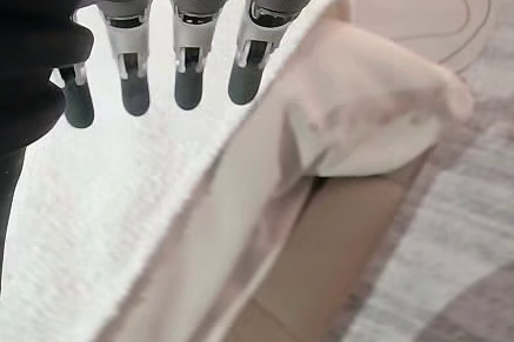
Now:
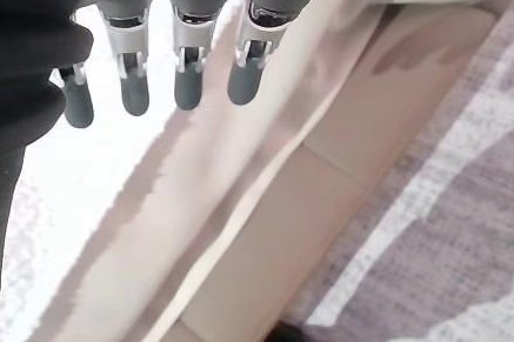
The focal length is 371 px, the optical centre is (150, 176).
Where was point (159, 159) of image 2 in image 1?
[110, 335]
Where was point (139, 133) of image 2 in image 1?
[92, 312]
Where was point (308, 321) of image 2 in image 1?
out of view
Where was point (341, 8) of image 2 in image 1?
[274, 190]
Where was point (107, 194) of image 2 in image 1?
out of view
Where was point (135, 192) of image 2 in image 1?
out of view
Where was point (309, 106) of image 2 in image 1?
[254, 265]
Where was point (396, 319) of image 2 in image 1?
out of view
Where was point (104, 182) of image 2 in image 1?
out of view
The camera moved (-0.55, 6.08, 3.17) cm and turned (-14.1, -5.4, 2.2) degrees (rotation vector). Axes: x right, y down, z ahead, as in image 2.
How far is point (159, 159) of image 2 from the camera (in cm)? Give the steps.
In image 1: (110, 335)
Lens distortion: small
Corrected for the turn = (110, 335) rotated by (14.1, 5.4, -2.2) degrees = (151, 236)
Disparity in y = 236 − 159 = 77 px
Pixels from centre = 236 − 176 = 60 px
Depth = (focal length × move down − pixels from centre × move ahead) / disparity = (371 × 6.08 − 60 × 3.17) / 77 = (2255.68 − 190.2) / 77 = 2065.48 / 77 = 26.8 cm
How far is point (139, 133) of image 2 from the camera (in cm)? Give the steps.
In image 1: (92, 312)
Lens distortion: small
Corrected for the turn = (92, 312) rotated by (14.1, 5.4, -2.2) degrees = (133, 216)
Disparity in y = 216 − 133 = 83 px
Pixels from centre = 216 − 176 = 40 px
Depth = (focal length × move down − pixels from centre × move ahead) / disparity = (371 × 6.08 − 40 × 3.17) / 83 = (2255.68 − 126.8) / 83 = 2128.88 / 83 = 25.6 cm
